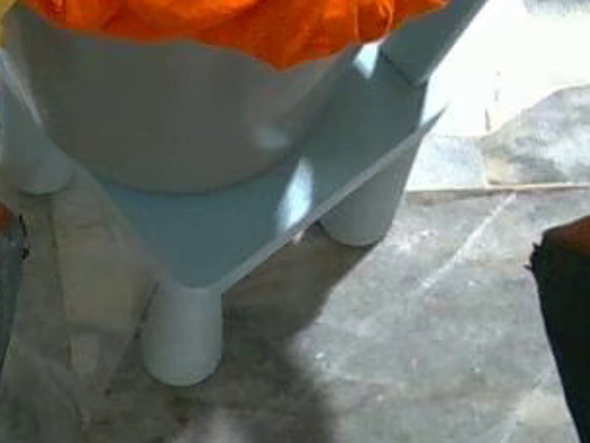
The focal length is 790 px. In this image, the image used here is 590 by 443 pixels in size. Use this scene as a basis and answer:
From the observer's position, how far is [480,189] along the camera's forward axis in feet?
3.001

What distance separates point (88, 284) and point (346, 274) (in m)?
0.273

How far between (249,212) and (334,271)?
285mm

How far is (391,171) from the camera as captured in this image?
73.6 cm

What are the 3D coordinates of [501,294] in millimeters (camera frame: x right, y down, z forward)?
(220, 79, 877)

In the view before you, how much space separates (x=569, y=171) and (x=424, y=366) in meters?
0.296

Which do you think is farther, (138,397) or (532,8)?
(532,8)

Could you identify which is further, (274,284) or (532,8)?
(532,8)

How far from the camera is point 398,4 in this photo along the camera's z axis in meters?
0.309

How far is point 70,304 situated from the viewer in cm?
79.3

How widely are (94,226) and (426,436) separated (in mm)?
403

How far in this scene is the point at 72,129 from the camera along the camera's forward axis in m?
0.496

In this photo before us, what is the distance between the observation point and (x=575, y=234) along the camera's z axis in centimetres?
9.6

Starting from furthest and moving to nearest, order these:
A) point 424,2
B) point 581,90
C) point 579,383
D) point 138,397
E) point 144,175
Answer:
point 581,90, point 138,397, point 144,175, point 424,2, point 579,383

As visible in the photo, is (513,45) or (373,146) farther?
(513,45)

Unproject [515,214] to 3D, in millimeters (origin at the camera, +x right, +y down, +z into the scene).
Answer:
(244, -7, 912)

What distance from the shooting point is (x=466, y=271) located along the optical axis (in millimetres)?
880

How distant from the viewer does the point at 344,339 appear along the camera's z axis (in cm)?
83.0

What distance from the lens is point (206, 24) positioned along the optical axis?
0.903 ft

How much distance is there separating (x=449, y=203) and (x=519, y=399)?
0.221 m

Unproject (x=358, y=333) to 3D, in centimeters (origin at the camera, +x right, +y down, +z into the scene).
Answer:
(6.4, 11.7, 83.5)

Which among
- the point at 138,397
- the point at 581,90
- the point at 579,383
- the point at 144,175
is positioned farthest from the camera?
the point at 581,90

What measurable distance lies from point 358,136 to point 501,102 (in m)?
0.399
